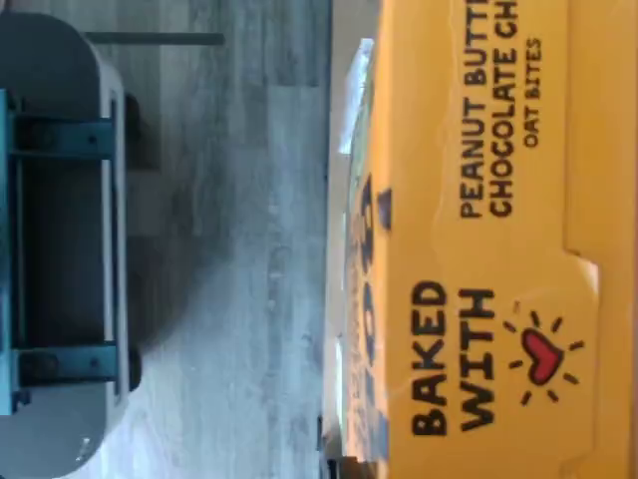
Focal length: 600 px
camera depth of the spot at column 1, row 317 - 59.1 centimetres
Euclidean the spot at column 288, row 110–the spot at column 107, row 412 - 55.8 centimetres
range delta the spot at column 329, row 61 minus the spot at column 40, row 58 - 35.7 centimetres
